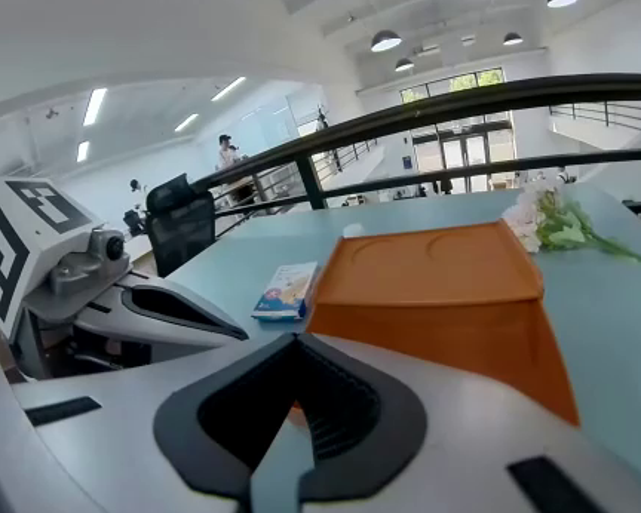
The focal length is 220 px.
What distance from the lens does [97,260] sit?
0.107 metres

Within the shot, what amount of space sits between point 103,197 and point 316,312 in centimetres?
517.3

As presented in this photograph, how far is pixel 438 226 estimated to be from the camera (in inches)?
17.47

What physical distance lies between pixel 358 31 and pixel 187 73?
334.9 cm

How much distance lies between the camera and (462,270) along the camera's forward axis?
9.11 inches

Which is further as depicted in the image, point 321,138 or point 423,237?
point 321,138

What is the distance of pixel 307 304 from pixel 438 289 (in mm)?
211

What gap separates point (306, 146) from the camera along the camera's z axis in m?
0.715

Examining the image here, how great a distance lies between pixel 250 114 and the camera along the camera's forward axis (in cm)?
408.1

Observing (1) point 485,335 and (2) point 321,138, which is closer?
(1) point 485,335

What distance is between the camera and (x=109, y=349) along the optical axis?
92 mm

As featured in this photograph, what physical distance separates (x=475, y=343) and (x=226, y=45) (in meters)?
3.703

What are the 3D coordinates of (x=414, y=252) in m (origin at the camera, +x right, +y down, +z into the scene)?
(0.123, -0.003, 0.285)

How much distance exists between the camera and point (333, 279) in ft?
0.962

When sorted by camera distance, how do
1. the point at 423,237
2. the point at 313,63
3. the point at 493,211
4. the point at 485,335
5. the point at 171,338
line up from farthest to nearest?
the point at 313,63 > the point at 493,211 > the point at 423,237 > the point at 485,335 > the point at 171,338

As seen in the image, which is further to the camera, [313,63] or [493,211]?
[313,63]

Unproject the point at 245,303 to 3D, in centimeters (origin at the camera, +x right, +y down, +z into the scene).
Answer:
(-15.3, 9.9, 44.7)

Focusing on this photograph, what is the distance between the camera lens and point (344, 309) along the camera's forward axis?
0.256 m

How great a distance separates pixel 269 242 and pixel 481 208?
1.870ft

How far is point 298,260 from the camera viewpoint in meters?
0.523

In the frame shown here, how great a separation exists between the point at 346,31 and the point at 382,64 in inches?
48.29

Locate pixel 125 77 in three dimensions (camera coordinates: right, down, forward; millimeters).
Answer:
(-1966, -1754, 1329)

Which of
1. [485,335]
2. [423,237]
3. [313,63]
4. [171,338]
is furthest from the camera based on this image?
[313,63]
